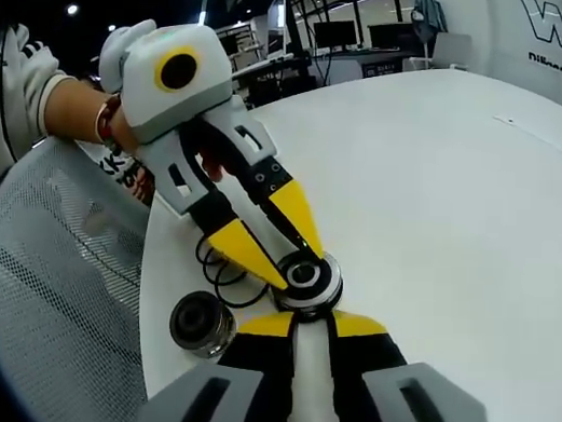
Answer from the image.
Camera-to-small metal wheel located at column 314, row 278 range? 4.7 inches
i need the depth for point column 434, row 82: 18.5 inches
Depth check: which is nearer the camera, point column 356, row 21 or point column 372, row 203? point column 372, row 203
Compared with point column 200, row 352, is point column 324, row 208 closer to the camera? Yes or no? no
